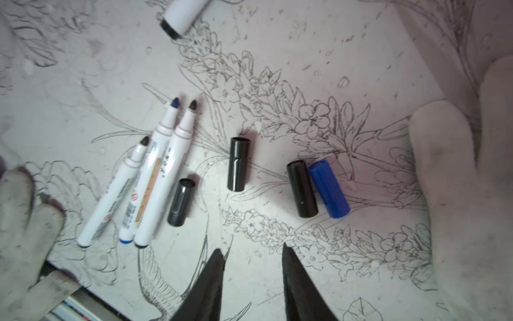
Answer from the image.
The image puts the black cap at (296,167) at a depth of 114 mm.
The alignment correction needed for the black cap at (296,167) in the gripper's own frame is 27 mm to the right and 31 mm up.
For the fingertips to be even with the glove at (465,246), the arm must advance 14 mm.
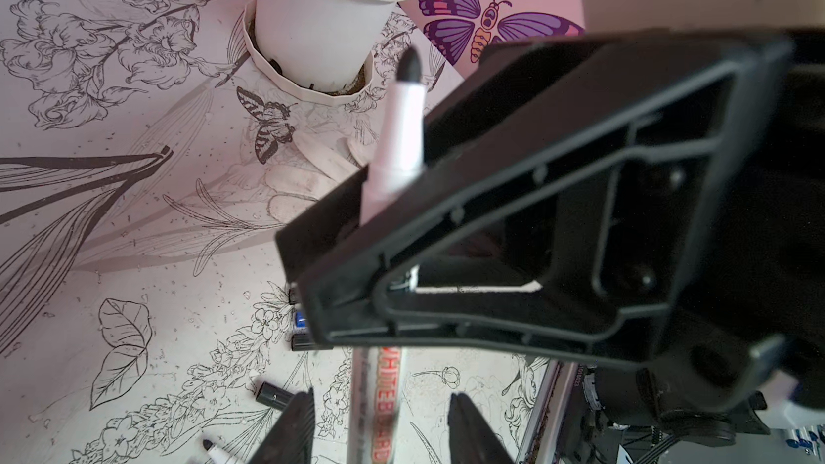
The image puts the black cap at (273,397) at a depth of 248 mm.
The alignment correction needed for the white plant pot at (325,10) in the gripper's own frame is 53 mm to the left and 114 mm up.
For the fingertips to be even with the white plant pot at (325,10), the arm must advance 298 mm.
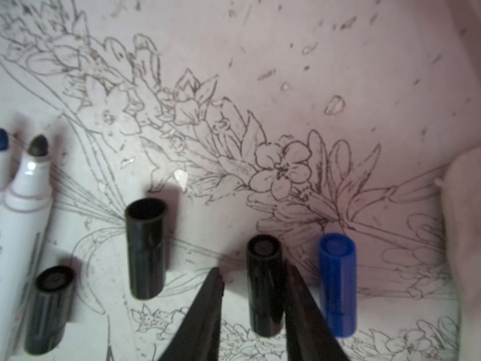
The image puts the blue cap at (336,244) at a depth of 84 mm.
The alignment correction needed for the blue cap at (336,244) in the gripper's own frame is 30 mm to the right and 22 mm up.
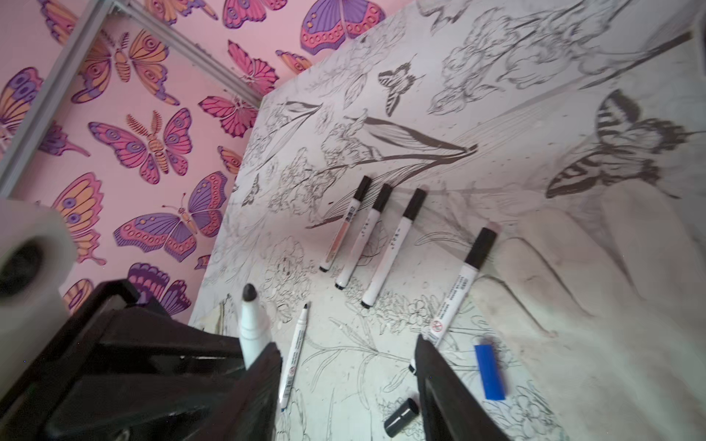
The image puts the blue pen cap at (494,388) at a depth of 183 mm.
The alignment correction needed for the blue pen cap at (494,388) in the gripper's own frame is 108 mm to the right and 100 mm down.
